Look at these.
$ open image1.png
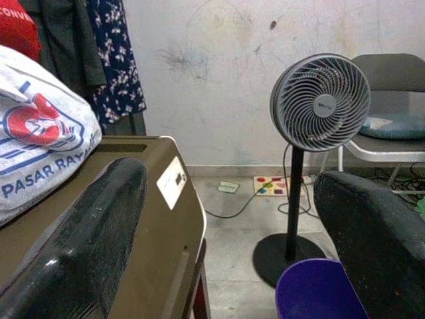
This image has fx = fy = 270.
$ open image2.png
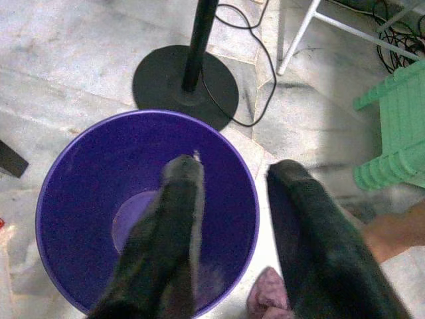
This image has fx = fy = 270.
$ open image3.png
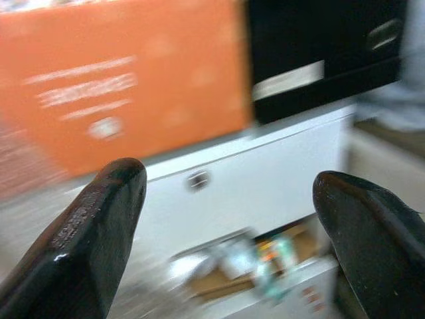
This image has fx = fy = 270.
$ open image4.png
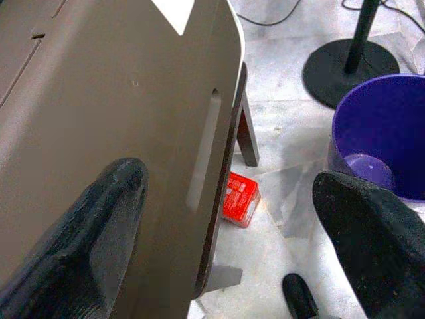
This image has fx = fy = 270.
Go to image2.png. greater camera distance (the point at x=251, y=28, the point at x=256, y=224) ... the point at x=251, y=28
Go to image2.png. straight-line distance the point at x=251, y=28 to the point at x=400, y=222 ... 698mm
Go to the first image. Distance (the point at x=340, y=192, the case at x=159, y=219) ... 312mm
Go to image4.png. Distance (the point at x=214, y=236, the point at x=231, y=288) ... 416mm
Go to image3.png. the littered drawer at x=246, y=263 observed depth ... 419mm
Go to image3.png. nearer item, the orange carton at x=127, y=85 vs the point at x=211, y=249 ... the orange carton at x=127, y=85
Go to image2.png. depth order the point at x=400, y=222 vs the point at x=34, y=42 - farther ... the point at x=34, y=42
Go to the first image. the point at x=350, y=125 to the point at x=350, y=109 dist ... 43mm
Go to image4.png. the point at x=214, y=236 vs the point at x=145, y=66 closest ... the point at x=145, y=66
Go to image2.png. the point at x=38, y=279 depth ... 508mm
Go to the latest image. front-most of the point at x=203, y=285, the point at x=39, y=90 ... the point at x=39, y=90
